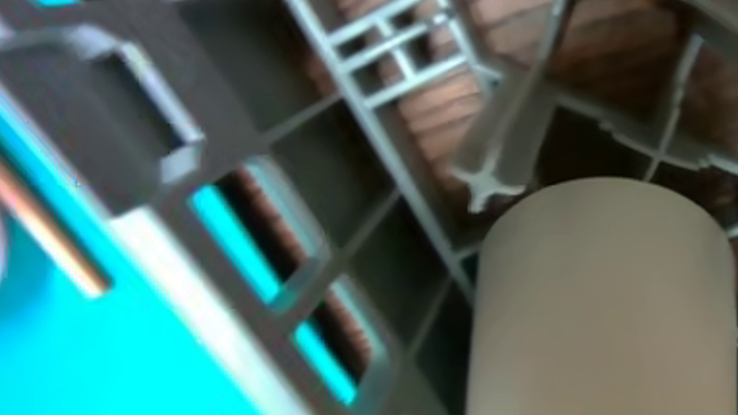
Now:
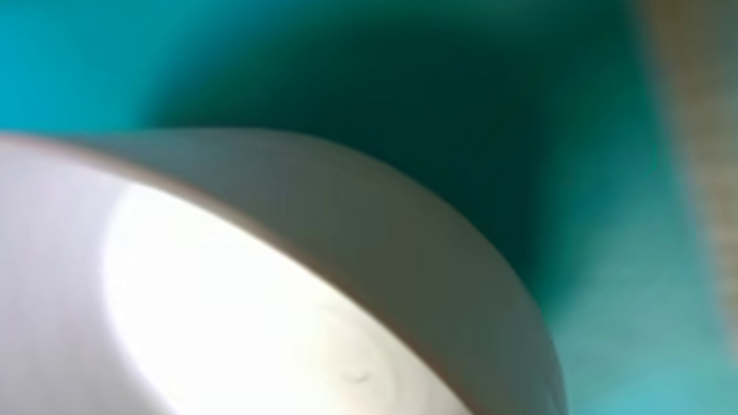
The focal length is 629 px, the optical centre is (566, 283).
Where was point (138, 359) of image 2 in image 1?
out of view
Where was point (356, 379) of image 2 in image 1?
out of view
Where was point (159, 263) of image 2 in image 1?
out of view
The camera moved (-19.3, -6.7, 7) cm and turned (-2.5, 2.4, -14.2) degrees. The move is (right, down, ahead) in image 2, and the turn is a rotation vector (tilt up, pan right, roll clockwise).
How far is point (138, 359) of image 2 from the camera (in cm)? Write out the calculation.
In image 1: out of view, so can't triangulate
Estimated depth ~ 12.7 cm
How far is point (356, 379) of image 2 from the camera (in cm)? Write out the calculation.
In image 1: out of view, so can't triangulate
Estimated depth ~ 12.4 cm
